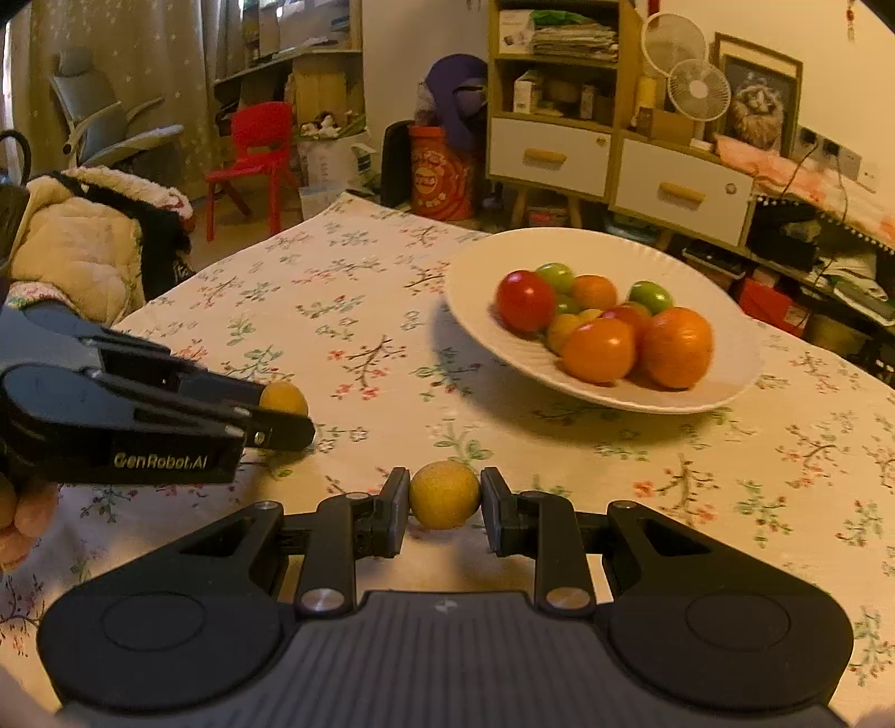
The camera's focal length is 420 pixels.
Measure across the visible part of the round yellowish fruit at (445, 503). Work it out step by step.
True span ~ 2.3 cm
Edge pixels: (440, 460), (449, 529)
Span in pixels = sqrt((449 - 440)**2 + (529 - 460)**2) = 70 px
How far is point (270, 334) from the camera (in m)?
0.28
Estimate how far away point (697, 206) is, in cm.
83.3
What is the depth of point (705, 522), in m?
0.16
